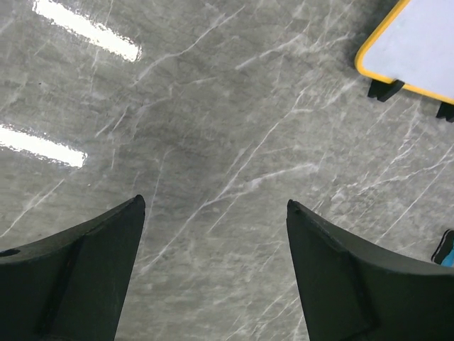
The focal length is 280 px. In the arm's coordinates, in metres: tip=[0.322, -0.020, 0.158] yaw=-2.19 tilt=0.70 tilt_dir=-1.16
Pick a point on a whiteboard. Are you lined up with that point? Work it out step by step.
Whiteboard: at (408, 49)
Going straight down, the gripper lands at: (162, 150)
Error right in the image ≈ 0.250 m
Error up in the image ≈ 0.104 m
Image right, in the arm's axes = (cos(yaw), sin(yaw)) = (cos(-2.19), sin(-2.19)) = (-0.580, -0.814)
Image up, in the arm's axes = (-sin(yaw), cos(yaw)) = (0.814, -0.580)
Move = error right · image right + error up · image up = 0.250 · (-0.580, -0.814) + 0.104 · (0.814, -0.580) = (-0.060, -0.264) m
Target = tip + move = (0.322, -0.020) + (-0.060, -0.264) = (0.262, -0.284) m
Length of the move = √((-0.060)² + (-0.264)²) = 0.271 m
Lined up (within 0.02 m)? 0.271 ≥ 0.02, so no
